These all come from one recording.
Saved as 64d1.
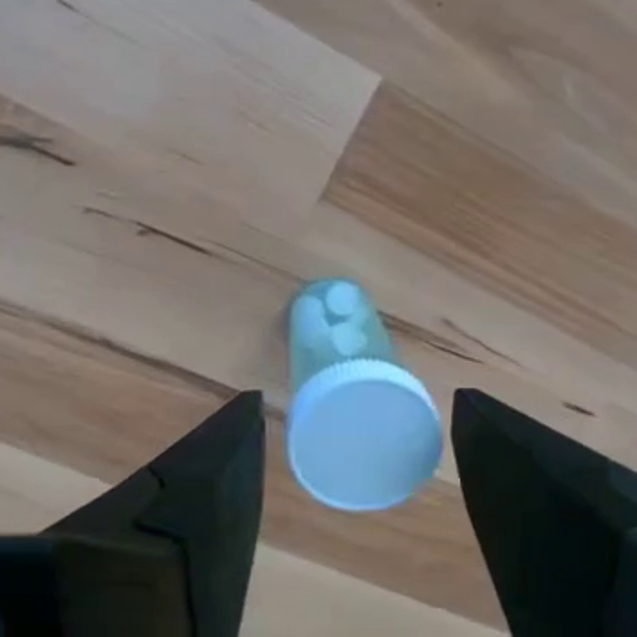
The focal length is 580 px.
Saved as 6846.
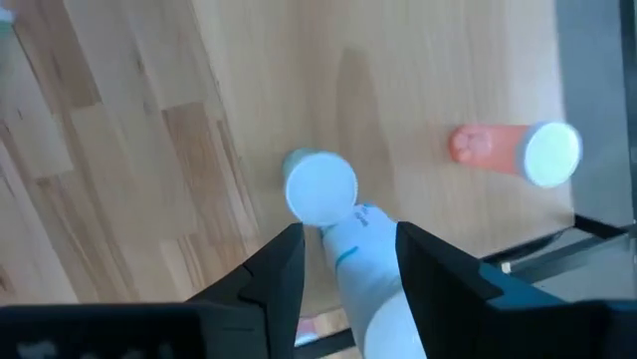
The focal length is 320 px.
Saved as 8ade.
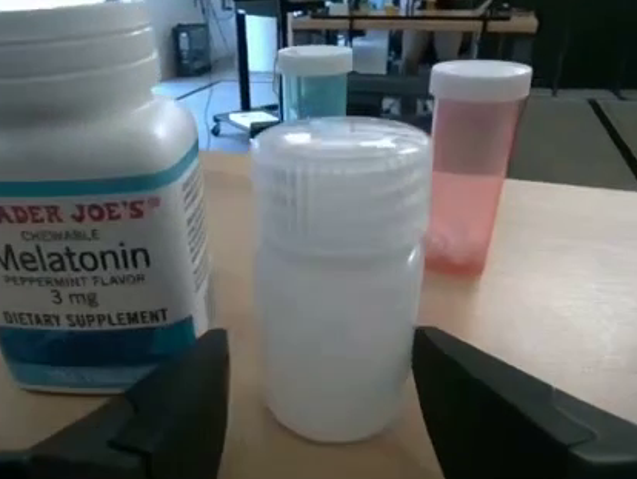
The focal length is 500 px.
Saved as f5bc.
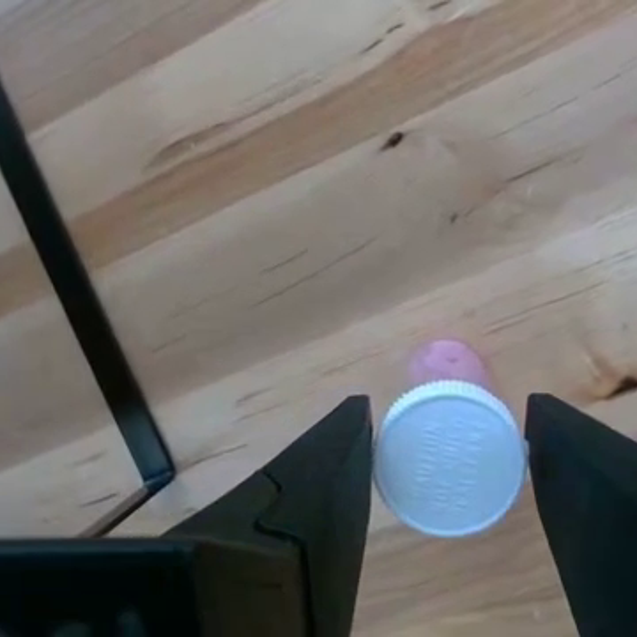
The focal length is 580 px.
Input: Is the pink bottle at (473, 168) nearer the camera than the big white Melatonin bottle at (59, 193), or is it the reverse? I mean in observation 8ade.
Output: The big white Melatonin bottle.
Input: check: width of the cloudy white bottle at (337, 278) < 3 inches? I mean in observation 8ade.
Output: Yep.
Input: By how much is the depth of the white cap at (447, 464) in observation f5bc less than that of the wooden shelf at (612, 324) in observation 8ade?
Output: 1.6 inches.
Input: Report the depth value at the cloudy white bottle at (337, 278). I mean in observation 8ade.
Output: 3.2 inches.
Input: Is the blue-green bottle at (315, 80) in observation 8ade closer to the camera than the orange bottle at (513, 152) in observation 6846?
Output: Nope.
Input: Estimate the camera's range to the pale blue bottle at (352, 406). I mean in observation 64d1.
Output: 3.7 inches.
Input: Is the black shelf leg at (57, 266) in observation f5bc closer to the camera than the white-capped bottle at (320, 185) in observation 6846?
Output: Nope.
